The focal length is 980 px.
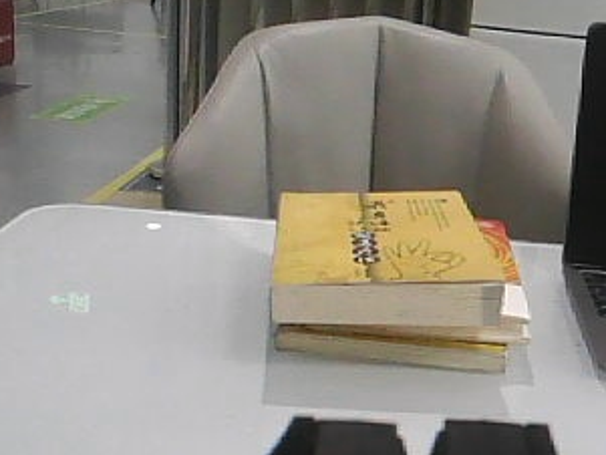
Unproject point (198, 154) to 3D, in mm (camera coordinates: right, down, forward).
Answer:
(-117, -83, 1143)

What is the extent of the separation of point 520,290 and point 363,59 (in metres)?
0.597

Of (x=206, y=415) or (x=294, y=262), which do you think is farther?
(x=294, y=262)

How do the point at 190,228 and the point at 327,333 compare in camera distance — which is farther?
the point at 190,228

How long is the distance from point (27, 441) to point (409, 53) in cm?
79.4

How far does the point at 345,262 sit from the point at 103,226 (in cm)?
32.5

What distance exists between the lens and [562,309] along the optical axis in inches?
29.59

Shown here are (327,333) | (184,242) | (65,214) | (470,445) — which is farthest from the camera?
(65,214)

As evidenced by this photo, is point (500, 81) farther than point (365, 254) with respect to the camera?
Yes

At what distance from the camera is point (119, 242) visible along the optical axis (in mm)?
863

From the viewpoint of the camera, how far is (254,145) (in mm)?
1183

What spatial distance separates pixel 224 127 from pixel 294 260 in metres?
0.539

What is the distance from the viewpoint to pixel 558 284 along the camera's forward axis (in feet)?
2.648

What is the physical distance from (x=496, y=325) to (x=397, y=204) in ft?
0.622

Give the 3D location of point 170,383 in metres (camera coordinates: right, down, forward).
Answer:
(-0.080, 0.095, 0.614)

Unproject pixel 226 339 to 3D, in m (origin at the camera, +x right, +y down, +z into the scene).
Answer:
(-0.052, 0.076, 0.680)

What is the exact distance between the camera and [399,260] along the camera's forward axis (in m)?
0.644

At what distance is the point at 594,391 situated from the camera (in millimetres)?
616

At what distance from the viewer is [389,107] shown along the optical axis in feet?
4.020

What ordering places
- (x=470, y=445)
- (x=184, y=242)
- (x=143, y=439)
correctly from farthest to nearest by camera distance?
(x=184, y=242) > (x=143, y=439) > (x=470, y=445)

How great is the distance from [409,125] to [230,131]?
22.1 cm

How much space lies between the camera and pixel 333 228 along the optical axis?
28.47 inches

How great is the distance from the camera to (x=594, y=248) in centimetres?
82.4
